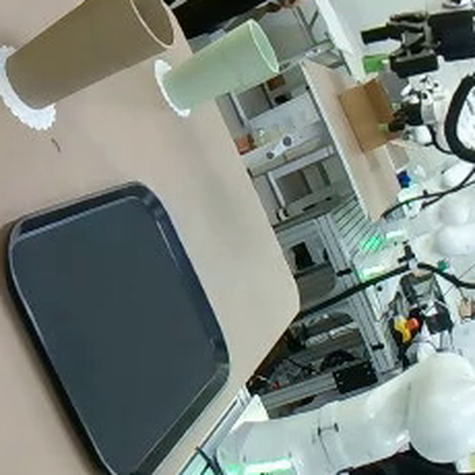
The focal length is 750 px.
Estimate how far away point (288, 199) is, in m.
3.182
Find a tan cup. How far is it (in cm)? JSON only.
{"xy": [118, 27], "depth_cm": 64.6}
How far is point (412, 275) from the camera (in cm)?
256.7
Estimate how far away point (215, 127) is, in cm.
122.5
